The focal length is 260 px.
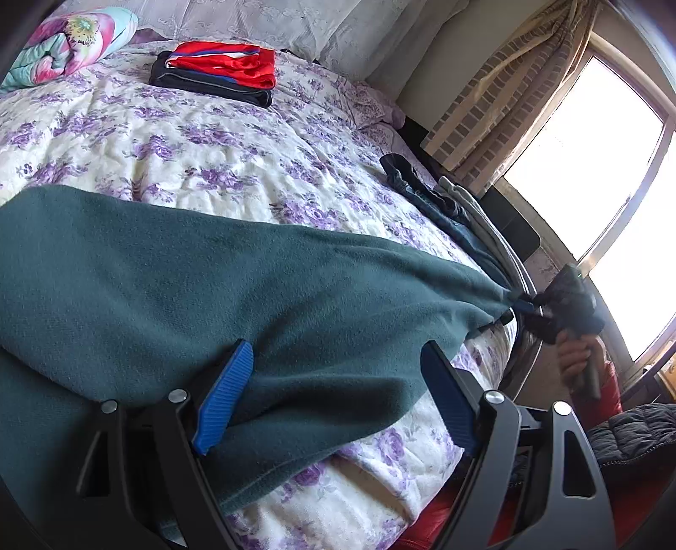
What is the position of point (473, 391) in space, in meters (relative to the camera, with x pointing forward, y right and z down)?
(0.073, 0.047, 0.039)

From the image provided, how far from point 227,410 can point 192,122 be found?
300mm

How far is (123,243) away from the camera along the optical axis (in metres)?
0.091

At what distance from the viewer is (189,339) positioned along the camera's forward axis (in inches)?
3.61

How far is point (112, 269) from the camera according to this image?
0.269ft

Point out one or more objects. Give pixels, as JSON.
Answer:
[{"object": "window", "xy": [592, 160]}, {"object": "floral pillow", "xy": [63, 42]}]

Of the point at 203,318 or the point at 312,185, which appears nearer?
the point at 203,318

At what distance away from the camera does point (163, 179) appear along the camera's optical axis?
14.6 cm

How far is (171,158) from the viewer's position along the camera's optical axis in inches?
6.58

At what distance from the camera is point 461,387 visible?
0.075 m

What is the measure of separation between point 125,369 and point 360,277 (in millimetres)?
148

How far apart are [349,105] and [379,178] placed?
1.588 feet

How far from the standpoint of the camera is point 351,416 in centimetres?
10.2

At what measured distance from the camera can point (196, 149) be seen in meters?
0.195

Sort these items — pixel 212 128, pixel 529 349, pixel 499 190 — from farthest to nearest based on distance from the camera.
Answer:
1. pixel 499 190
2. pixel 529 349
3. pixel 212 128

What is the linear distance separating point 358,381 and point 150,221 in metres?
0.128

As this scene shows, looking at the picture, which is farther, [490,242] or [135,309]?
[490,242]

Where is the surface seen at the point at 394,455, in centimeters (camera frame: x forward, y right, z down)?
(10.6, 3.0, 9.0)
